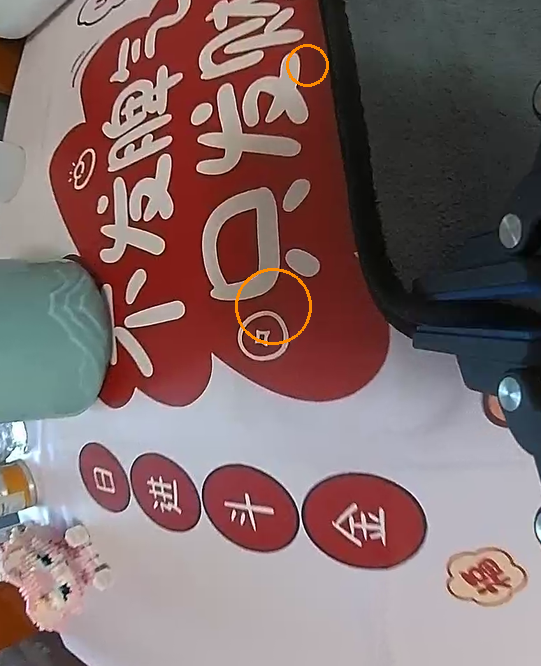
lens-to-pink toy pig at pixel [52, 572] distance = 11 inches.
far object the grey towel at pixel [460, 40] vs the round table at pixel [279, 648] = The round table.
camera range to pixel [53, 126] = 13 inches.
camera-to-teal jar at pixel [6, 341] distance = 8 inches.
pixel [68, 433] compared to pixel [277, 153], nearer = Pixel [277, 153].
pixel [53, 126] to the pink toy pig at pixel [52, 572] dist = 15 inches.
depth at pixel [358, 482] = 8 inches.
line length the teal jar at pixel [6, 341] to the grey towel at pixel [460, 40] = 11 inches.
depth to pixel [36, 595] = 10 inches.
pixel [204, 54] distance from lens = 9 inches.
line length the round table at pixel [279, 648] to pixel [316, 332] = 8 inches.
